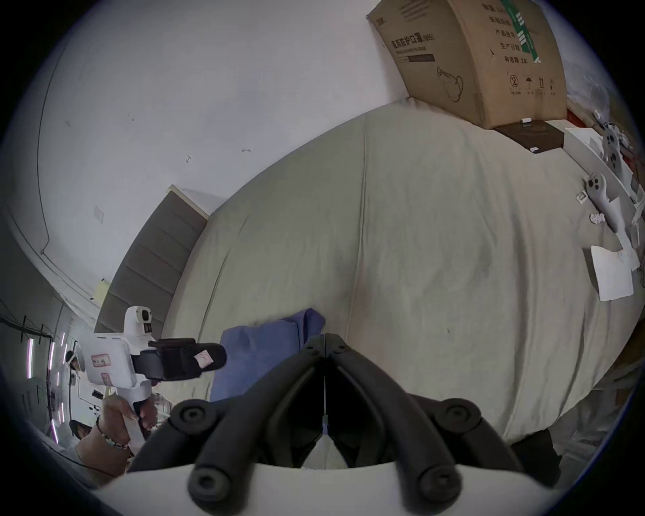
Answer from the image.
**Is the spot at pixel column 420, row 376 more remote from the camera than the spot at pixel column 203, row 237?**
no

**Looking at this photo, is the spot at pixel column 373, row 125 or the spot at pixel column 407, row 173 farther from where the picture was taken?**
spot at pixel column 373, row 125

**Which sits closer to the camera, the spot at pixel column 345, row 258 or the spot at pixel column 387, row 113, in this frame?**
spot at pixel column 345, row 258

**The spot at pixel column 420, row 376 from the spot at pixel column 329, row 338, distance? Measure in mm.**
165

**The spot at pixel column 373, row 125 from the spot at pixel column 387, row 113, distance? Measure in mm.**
127

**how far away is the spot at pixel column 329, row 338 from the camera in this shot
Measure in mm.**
101

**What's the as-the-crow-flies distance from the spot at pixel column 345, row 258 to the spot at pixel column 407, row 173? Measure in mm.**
243

